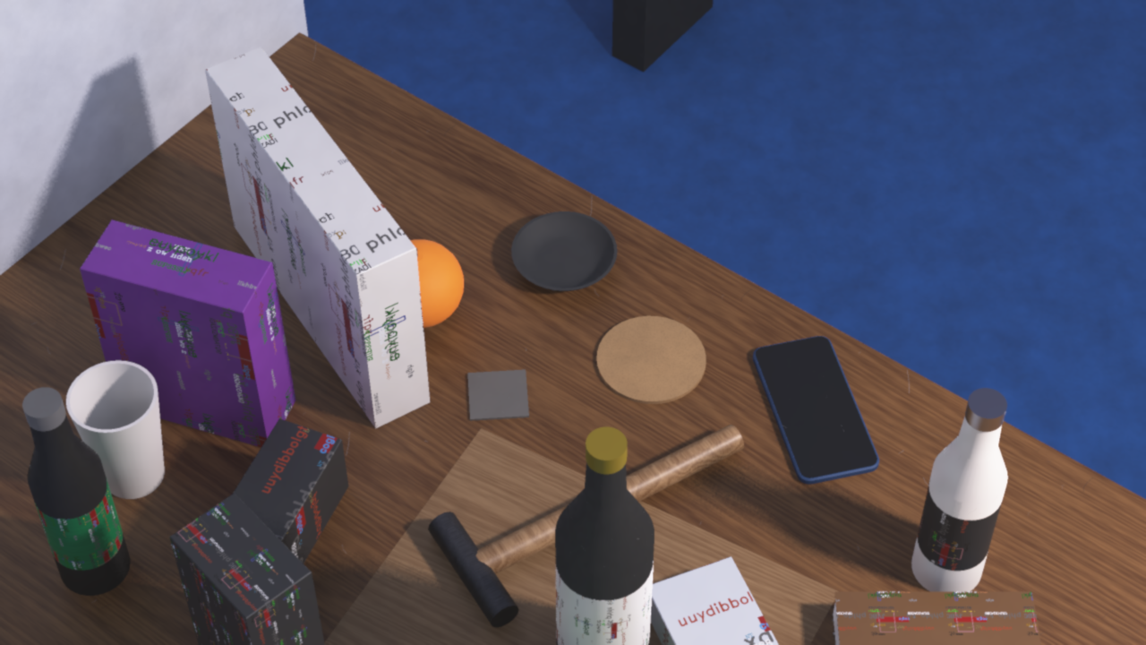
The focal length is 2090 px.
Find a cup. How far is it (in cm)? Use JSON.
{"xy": [117, 407], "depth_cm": 182.6}
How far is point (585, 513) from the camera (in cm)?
154.9
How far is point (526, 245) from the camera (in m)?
2.01
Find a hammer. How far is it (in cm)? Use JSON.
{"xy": [542, 530], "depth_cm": 178.5}
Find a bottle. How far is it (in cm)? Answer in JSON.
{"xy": [604, 554], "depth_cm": 155.8}
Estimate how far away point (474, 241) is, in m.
2.03
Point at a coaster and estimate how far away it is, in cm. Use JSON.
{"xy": [651, 359], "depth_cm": 193.1}
